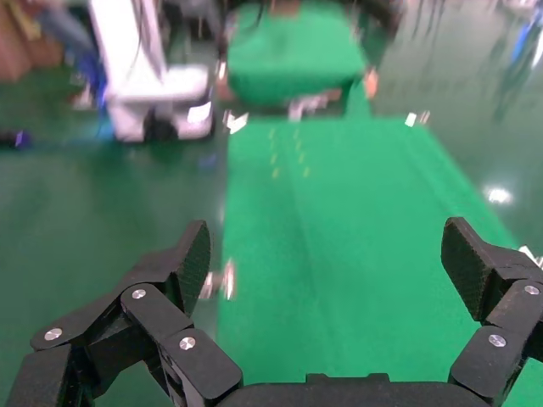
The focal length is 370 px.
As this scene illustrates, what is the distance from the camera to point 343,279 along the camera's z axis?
59.4 centimetres

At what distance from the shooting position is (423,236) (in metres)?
0.649

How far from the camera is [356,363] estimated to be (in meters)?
0.494

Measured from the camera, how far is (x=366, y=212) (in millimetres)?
705

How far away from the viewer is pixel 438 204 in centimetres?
70.6

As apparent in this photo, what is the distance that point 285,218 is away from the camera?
2.320 feet

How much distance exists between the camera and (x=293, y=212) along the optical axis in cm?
71.9

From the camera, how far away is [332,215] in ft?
2.309

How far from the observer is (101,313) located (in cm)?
9.9
